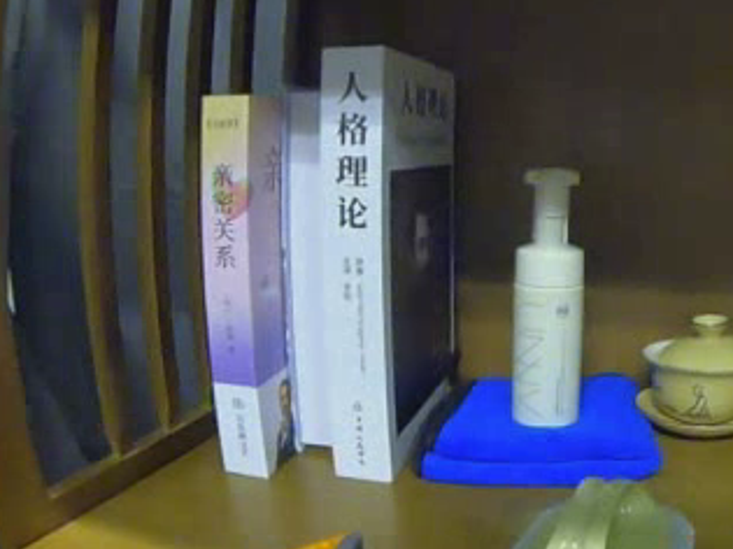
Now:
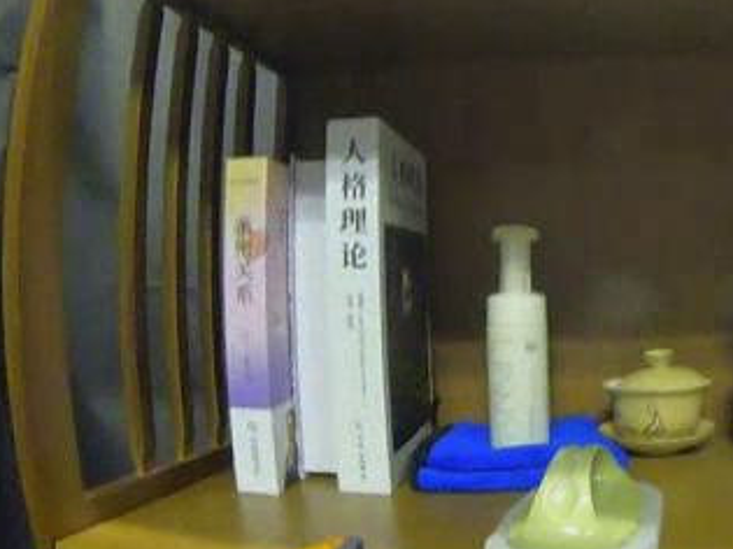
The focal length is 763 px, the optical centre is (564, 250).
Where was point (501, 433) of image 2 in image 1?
[523, 408]
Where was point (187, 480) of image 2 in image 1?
[168, 456]
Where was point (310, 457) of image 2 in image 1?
[307, 430]
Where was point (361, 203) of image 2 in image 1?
[362, 150]
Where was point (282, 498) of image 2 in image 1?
[274, 480]
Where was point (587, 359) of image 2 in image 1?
[630, 312]
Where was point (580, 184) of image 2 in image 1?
[638, 113]
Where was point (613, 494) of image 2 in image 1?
[633, 541]
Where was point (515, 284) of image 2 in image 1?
[550, 237]
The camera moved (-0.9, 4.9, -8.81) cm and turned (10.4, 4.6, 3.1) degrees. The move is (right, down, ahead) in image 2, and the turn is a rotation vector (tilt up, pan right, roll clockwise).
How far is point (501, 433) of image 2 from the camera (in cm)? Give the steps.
In image 1: (523, 408)
Lens distortion: too large to triangulate
Estimated depth ≈ 51.4 cm
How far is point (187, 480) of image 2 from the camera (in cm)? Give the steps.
In image 1: (168, 456)
Lens distortion: too large to triangulate
Estimated depth ≈ 42.4 cm
